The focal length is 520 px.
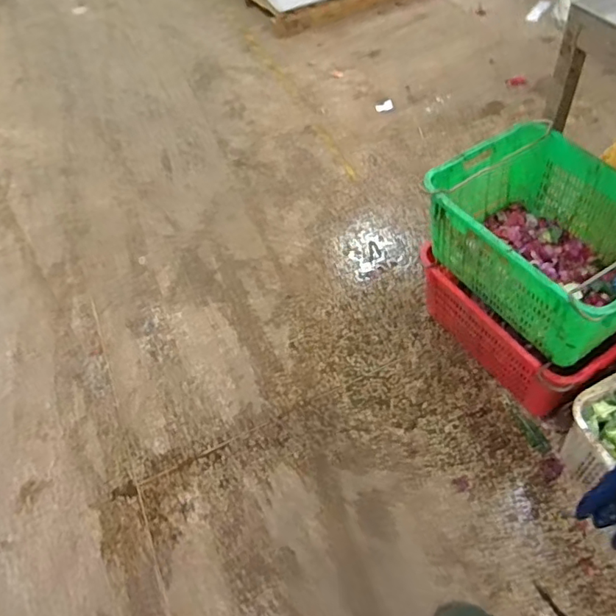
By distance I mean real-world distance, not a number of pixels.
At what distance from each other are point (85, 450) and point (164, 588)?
476 mm

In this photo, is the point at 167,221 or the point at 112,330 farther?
the point at 167,221

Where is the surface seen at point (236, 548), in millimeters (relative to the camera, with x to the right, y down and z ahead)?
(-184, 636, 1404)

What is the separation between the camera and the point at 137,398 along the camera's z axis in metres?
1.688

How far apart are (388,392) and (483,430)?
30.0cm

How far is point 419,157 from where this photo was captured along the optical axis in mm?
2172

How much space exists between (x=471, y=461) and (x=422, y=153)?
131.9 cm

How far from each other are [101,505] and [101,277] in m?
0.838

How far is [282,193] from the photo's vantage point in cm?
211.6

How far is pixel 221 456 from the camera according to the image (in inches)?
61.10

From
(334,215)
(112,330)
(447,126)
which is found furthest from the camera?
(447,126)

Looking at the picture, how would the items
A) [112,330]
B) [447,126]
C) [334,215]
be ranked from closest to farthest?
[112,330]
[334,215]
[447,126]

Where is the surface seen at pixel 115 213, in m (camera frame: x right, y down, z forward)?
(-0.771, -0.386, 2.185)

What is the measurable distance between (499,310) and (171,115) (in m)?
1.881

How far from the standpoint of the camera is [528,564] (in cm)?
129.5

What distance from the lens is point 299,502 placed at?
145.9cm

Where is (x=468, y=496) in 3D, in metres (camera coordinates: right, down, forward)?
(0.442, 0.516, 1.396)

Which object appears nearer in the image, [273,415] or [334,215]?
[273,415]

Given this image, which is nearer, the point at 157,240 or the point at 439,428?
the point at 439,428

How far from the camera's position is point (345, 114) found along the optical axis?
2383 mm

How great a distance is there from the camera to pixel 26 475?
1577mm

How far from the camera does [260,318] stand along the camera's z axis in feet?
5.912

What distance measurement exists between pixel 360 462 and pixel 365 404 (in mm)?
173
